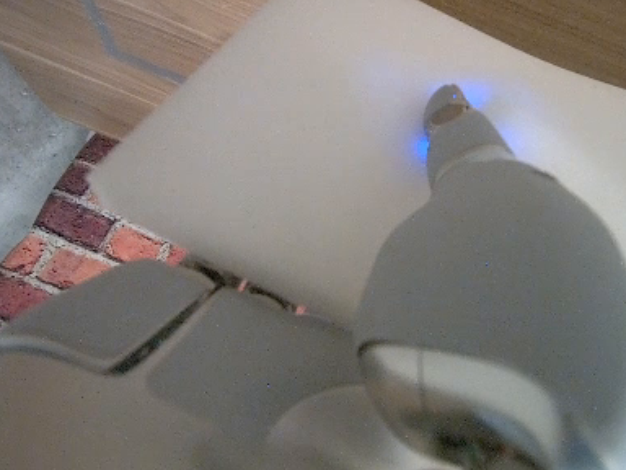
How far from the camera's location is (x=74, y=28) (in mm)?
494

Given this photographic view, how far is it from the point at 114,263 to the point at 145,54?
13.28 inches

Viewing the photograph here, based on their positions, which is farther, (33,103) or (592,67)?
(33,103)

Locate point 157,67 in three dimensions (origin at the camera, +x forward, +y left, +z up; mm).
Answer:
(501, 200, 203)

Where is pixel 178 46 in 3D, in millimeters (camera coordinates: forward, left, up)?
(451, 157, 207)

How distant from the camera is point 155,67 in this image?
0.502 m

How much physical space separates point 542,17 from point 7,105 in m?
0.790

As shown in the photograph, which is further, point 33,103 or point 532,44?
point 33,103

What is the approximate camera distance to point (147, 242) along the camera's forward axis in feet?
2.255

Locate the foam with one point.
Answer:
[269,152]

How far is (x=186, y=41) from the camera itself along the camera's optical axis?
438 mm

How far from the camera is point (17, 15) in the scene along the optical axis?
514 millimetres

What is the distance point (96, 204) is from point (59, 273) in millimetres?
120

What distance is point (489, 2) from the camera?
26.6 centimetres

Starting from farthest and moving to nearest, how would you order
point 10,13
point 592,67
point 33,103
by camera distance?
point 33,103 → point 10,13 → point 592,67

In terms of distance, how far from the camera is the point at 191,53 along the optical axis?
453 millimetres

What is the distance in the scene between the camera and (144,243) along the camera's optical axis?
0.686m

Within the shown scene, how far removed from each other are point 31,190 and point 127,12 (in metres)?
0.496
